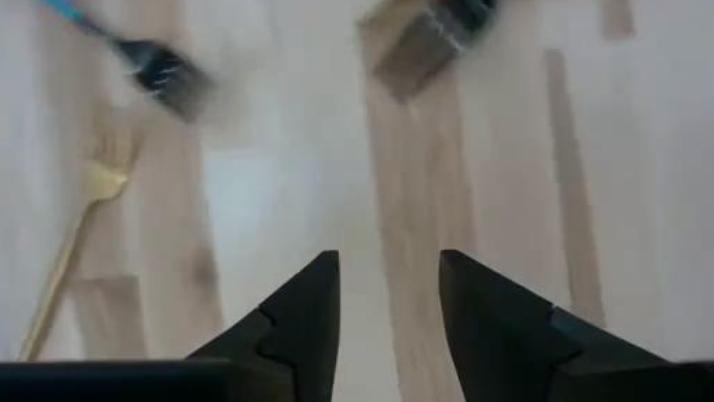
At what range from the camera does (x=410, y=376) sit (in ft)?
0.760

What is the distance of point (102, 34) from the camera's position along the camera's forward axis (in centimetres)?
23.2

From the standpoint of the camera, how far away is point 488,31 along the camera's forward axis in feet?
0.725

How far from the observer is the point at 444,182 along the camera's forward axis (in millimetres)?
226

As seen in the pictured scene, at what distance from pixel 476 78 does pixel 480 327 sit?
0.168m

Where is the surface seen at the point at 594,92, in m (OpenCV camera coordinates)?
(0.116, -0.053, 0.220)

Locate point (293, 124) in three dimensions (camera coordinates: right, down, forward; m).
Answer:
(-0.032, -0.039, 0.229)

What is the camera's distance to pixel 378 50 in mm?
225

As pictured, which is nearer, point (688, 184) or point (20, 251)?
point (688, 184)

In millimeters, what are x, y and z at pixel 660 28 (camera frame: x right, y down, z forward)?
(146, -83, 216)

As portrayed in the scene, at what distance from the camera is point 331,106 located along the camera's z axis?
22.7 centimetres

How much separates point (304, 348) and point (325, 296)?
18 millimetres

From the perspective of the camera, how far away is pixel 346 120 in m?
0.227

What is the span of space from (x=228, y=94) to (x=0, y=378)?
8.30 inches

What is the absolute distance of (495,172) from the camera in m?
0.224

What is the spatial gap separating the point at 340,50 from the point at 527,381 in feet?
0.632

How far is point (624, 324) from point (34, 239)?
1.014 feet

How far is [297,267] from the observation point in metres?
0.232

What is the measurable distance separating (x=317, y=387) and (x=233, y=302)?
0.173 m
